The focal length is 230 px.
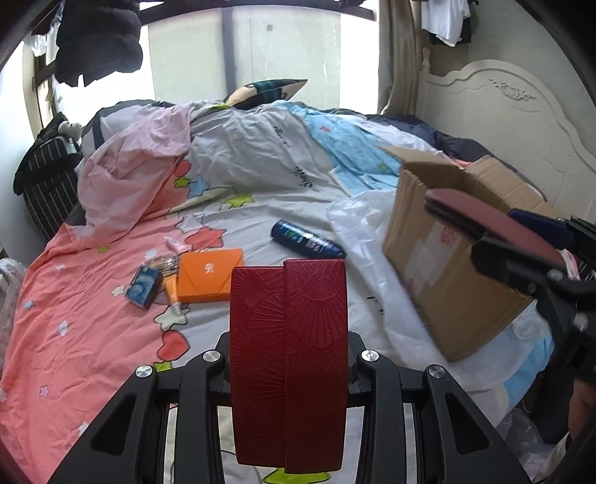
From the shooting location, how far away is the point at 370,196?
43.1cm

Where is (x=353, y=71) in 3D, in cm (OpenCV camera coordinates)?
(42.1, -120.7, 110.7)

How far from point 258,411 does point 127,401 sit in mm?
45

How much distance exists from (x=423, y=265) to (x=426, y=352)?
0.111m

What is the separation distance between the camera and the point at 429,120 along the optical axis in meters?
1.196

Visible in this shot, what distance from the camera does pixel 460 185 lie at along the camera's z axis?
32.0 cm

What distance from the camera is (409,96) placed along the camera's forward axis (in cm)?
118.7

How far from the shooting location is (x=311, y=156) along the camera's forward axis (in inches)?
22.65

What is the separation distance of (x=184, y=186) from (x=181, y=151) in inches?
3.56

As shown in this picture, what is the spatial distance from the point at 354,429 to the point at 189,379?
0.714 ft

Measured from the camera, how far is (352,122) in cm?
69.3

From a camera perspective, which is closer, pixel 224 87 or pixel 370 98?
pixel 224 87

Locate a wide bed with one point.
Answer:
(93, 335)

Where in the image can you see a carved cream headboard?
(521,108)

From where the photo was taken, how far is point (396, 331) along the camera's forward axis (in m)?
0.235

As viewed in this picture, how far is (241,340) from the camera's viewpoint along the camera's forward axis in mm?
72

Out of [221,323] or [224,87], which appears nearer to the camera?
[221,323]

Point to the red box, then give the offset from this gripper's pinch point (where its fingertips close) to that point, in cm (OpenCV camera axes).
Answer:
(287,357), offset (-0.1, -0.2, -6.2)

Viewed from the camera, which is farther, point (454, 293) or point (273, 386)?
point (454, 293)

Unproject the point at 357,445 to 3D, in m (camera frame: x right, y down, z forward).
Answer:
(0.072, 0.203, 0.174)
